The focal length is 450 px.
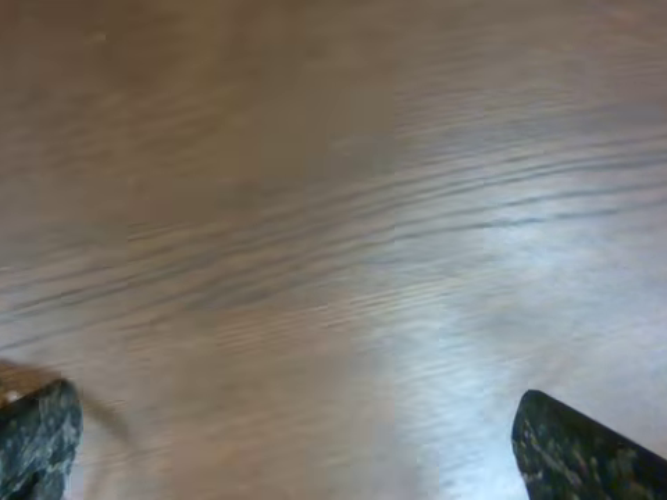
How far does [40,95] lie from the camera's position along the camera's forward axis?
0.132m

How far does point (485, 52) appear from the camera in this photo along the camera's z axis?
0.169 m

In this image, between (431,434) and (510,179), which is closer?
(510,179)

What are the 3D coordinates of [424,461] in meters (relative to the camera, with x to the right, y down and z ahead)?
(0.048, 0.114, 0.244)

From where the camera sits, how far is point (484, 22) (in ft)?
0.539

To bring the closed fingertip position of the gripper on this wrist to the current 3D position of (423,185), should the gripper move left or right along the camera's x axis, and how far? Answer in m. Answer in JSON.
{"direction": "right", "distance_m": 0.042}

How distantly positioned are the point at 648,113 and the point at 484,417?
0.164 metres

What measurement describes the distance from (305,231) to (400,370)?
0.284 ft

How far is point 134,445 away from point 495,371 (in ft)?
0.575

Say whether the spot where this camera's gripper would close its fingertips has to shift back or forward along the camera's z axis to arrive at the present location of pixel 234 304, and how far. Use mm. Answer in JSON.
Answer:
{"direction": "forward", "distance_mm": 83}

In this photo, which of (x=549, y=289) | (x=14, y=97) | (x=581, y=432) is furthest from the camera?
(x=549, y=289)

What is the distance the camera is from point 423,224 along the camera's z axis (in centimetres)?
18.8

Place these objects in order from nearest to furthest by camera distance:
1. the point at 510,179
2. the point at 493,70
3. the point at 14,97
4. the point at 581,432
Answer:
the point at 581,432 → the point at 14,97 → the point at 493,70 → the point at 510,179

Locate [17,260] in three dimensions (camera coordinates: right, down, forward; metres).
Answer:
(-0.109, 0.004, 0.148)

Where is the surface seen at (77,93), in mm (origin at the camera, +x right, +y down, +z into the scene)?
(-80, -49, 135)

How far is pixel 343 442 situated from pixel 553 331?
11.9 cm

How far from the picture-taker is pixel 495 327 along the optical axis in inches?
8.72

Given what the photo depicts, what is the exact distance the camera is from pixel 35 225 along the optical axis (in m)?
0.145

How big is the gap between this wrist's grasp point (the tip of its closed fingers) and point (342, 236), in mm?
94

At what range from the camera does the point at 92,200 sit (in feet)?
0.485

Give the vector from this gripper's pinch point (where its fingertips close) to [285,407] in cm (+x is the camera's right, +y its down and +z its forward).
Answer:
(-1.5, 3.8, 10.9)

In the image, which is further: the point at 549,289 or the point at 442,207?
the point at 549,289

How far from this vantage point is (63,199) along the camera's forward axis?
14.5cm

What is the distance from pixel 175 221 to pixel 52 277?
4.8 cm

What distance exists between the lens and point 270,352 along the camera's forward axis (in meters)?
0.190

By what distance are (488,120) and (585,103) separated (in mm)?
45

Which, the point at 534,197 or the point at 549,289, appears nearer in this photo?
the point at 534,197
